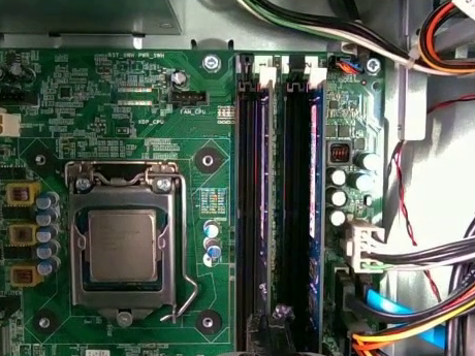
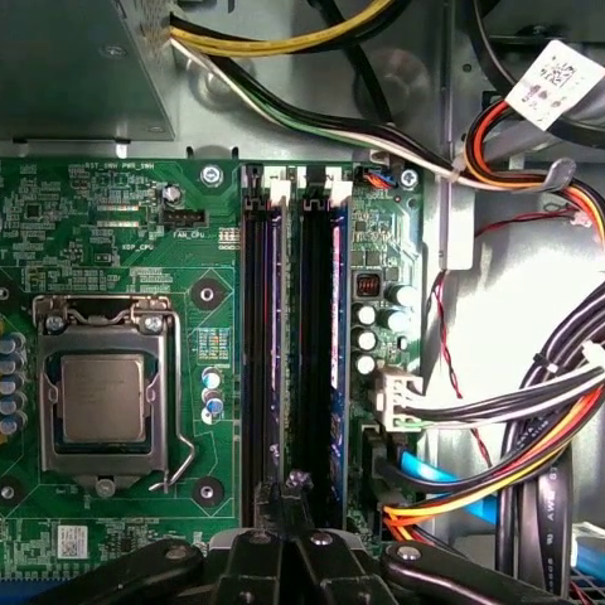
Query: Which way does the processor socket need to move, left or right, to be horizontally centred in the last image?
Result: right
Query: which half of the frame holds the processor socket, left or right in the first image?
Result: left
